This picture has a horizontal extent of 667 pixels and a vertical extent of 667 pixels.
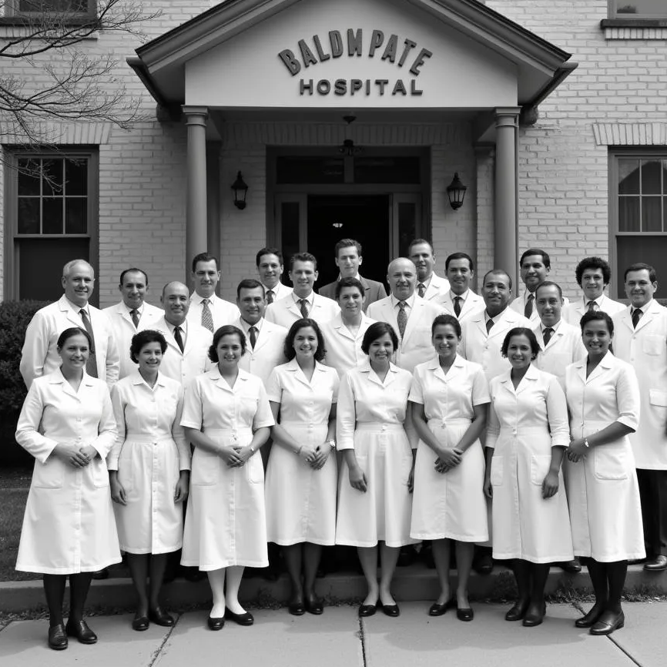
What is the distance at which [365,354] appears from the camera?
596 cm

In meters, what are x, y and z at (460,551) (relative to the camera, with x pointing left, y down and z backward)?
(-0.84, 1.43, -5.51)

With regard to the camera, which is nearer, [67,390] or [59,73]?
[67,390]

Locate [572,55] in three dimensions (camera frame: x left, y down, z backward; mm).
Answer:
(-3031, -3519, -10415)

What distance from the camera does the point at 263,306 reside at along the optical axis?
6.38 metres

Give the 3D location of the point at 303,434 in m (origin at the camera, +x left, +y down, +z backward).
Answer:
(0.20, 0.68, -5.60)

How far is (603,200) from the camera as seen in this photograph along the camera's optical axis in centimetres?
1056

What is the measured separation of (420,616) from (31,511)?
2521mm

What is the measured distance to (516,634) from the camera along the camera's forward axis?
5122 mm

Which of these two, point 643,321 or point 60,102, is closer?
point 643,321

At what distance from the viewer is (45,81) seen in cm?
1041

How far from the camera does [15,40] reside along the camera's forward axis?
8.50m

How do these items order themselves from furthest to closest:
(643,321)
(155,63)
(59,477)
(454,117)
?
1. (454,117)
2. (155,63)
3. (643,321)
4. (59,477)

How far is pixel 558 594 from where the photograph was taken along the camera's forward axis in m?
5.80

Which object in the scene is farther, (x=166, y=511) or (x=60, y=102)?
(x=60, y=102)

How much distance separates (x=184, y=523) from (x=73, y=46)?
7202 mm

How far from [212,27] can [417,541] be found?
570 centimetres

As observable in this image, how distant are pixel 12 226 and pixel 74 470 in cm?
645

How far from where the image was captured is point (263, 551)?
5393mm

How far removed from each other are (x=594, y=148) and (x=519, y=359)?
245 inches

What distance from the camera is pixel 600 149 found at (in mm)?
10523

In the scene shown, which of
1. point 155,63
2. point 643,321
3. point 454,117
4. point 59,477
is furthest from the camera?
point 454,117

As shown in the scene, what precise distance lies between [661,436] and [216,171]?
6.61 metres
